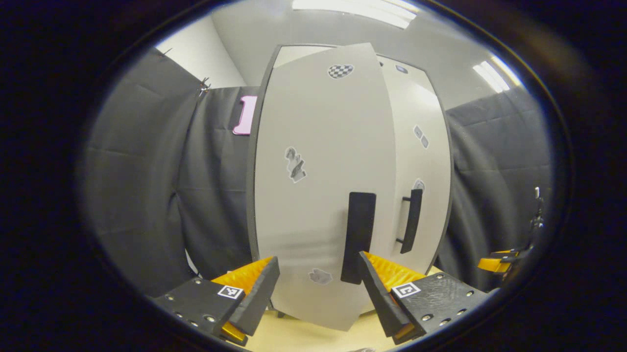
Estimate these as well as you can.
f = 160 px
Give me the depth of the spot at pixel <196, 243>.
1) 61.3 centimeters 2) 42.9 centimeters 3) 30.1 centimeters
1)
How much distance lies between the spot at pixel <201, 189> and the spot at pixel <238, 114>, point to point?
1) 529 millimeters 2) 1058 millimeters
1)
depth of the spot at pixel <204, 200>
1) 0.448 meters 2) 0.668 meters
2)
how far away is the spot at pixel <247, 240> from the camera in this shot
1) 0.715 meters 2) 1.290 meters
1)
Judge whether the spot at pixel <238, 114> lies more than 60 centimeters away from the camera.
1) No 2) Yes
2)
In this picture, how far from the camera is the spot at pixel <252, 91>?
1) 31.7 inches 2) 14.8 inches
1)
